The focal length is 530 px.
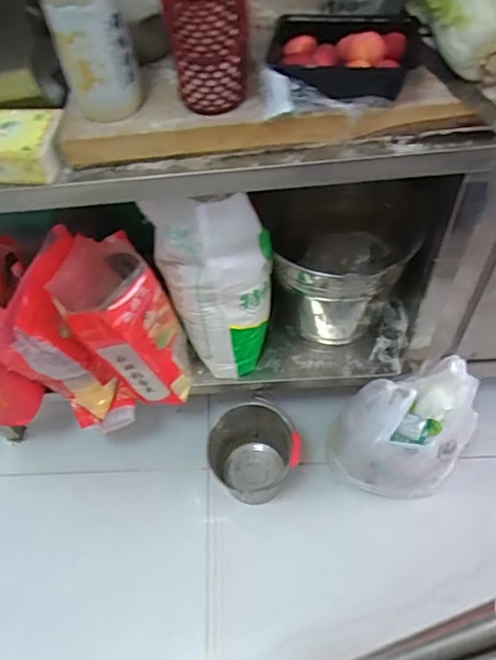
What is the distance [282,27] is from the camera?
70.0cm

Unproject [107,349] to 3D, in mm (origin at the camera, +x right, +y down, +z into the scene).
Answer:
(-257, 36, 946)

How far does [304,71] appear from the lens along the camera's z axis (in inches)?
24.95

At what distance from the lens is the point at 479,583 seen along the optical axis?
3.897 feet

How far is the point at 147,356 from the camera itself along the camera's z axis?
3.201 feet

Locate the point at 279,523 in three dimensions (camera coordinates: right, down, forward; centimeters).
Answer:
(7.1, 44.6, 122.7)

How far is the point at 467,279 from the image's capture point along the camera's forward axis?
0.998m

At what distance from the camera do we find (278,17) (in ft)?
2.295

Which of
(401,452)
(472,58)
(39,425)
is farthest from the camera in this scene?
(39,425)

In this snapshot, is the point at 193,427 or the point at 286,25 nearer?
the point at 286,25

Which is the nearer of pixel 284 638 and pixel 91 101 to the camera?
pixel 91 101

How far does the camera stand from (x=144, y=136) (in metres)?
0.673

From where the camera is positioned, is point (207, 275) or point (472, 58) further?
point (207, 275)

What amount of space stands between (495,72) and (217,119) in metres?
0.338

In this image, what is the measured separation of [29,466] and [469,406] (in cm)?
103.8

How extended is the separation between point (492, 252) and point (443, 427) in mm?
366

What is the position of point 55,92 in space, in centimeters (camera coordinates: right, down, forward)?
(-26.3, -32.4, 70.5)

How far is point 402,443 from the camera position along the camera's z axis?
1.054 m

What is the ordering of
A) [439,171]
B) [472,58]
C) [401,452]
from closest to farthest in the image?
1. [472,58]
2. [439,171]
3. [401,452]

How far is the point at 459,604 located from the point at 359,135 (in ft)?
3.305

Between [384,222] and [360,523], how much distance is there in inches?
26.92

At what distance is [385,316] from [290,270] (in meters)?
0.317

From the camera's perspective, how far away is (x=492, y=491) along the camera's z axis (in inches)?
49.94
